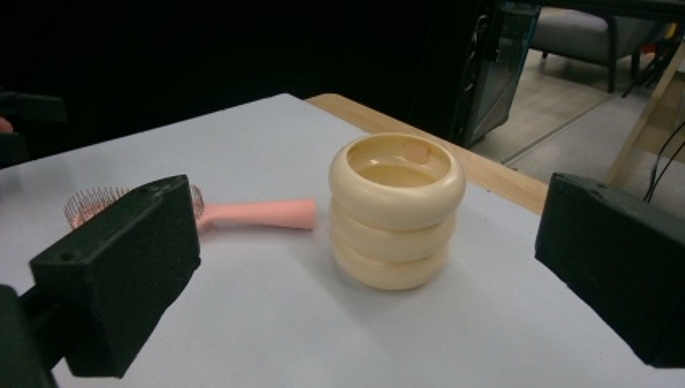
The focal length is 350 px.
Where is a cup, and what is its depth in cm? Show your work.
Location: (396, 173)
Edge pixels: (396, 134), (396, 288)
Span in the image = 288 - 134 = 154 px
Physical span: about 12.6 cm
Distance = focal length * physical span / span in the image = 350 * 12.6 / 154 = 28.6 cm
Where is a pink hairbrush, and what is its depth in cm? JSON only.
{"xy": [291, 214], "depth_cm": 32.7}
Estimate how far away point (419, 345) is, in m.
0.248
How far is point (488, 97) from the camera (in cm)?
160.4
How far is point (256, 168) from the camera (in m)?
0.433
